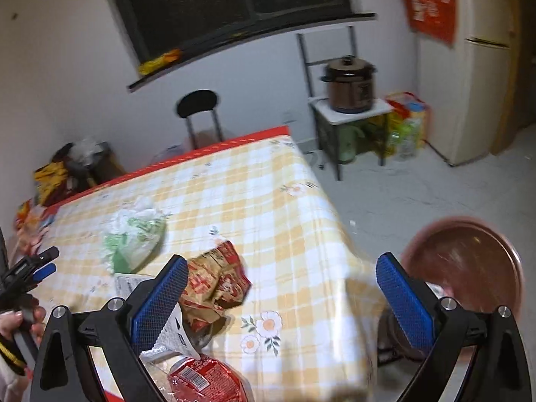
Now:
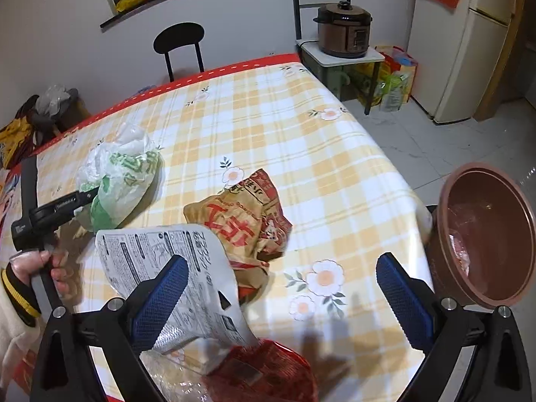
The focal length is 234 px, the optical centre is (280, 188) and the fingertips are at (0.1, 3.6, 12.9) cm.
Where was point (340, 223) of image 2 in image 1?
[285, 284]
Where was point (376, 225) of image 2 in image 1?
[309, 287]
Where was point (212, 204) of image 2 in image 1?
[188, 264]
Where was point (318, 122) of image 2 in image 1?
[286, 198]
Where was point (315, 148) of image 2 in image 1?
[280, 221]
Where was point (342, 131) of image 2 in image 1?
[301, 206]
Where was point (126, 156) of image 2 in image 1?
[140, 221]
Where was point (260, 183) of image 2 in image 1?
[223, 251]
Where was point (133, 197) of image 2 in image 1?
[144, 250]
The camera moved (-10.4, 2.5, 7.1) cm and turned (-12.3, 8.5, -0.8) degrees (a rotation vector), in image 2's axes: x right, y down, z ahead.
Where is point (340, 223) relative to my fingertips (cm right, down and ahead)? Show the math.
In image 1: (285, 284)
Lens distortion: small
Corrected for the turn = (285, 284) rotated by (12.3, -8.5, 0.8) degrees = (250, 230)
Disparity in x = 250 - 340 = -90 px
Pixels from centre = 250 - 280 = -30 px
Depth = (focal length × move right - pixels from centre × move ahead) / disparity = (234 × (-10.4) - (-30) × 7.1) / (-90) = (-2433.6 - (-213)) / (-90) = -2220.6 / (-90) = 24.7 cm
Right of the camera ≈ 6.6 cm
Down from the camera ≈ 3.8 cm
From the fingertips = (right, down, depth) - fingertips = (6.6, 3.8, 24.7) - (0.1, 3.6, 12.9) = (6.5, 0.2, 11.8) cm
Between the fingers? no
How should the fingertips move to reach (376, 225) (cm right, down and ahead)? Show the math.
In image 1: (309, 287)
Lens distortion: small
Corrected for the turn = (309, 287) rotated by (12.3, -8.5, 0.8) degrees = (272, 232)
Disparity in x = 272 - 376 = -104 px
Pixels from centre = 272 - 280 = -8 px
Depth = (focal length × move right - pixels from centre × move ahead) / disparity = (234 × (-10.4) - (-8) × 7.1) / (-104) = (-2433.6 - (-56.8)) / (-104) = -2376.8 / (-104) = 22.9 cm
Right of the camera ≈ 10.0 cm
Down from the camera ≈ 3.8 cm
From the fingertips = (right, down, depth) - fingertips = (10.0, 3.8, 22.9) - (0.1, 3.6, 12.9) = (9.9, 0.2, 10.0) cm
Between the fingers? no
